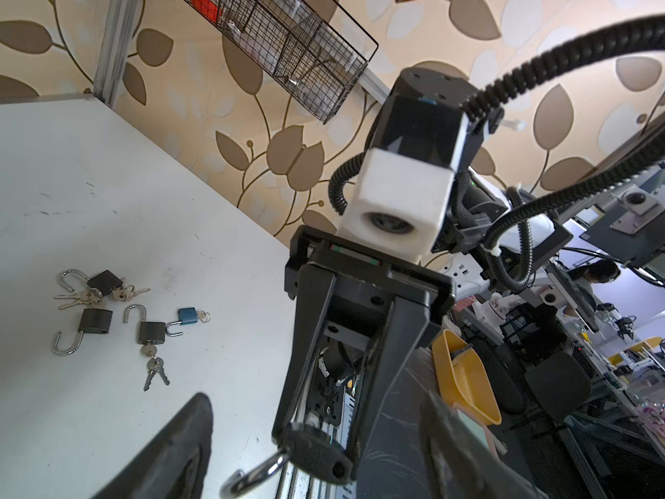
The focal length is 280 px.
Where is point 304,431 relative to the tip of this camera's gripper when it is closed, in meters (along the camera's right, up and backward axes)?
(-0.006, -0.022, -0.024)

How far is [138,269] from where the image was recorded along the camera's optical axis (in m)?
0.436

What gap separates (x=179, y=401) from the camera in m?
0.361

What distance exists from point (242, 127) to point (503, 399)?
138.9 cm

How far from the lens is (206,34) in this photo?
1.982ft

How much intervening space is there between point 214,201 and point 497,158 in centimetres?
66.2

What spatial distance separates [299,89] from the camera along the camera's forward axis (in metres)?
0.511

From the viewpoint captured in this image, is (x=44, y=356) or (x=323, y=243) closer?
(x=323, y=243)

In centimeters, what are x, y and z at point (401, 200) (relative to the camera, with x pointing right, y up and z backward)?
(2.3, 1.5, -9.4)

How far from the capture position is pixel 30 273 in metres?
0.340

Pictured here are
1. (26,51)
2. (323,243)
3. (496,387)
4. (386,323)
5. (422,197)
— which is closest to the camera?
(422,197)

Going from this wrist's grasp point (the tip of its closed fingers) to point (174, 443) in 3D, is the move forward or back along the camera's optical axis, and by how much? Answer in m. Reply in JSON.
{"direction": "back", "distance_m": 0.026}

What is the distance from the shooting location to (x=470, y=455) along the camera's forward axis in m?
0.067

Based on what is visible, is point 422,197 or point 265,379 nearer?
point 422,197

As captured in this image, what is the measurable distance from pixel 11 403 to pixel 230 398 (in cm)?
23.3

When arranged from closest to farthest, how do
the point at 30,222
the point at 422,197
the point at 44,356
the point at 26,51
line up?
1. the point at 422,197
2. the point at 44,356
3. the point at 30,222
4. the point at 26,51

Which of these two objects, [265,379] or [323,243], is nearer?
[323,243]

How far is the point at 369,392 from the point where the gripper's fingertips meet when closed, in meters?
0.045

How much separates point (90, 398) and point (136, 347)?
7.2 centimetres

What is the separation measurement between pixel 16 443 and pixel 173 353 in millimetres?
163

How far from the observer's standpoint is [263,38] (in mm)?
495

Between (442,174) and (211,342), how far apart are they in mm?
449

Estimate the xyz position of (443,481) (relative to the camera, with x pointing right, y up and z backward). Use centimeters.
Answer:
(3.1, -6.1, -8.0)

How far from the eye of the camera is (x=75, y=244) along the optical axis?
0.396 meters

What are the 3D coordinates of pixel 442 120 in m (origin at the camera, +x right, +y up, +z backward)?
(0.038, 0.043, -0.100)

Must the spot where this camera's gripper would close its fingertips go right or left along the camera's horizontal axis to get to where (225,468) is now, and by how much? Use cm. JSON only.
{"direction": "left", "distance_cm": 13.2}

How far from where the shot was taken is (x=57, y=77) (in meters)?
0.555
